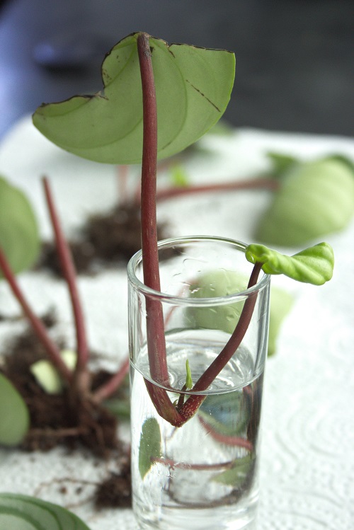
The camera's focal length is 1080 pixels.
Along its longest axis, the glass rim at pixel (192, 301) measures 1.5 in.
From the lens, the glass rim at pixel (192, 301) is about 11.1 in away.
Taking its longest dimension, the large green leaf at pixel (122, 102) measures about 2.2 in.
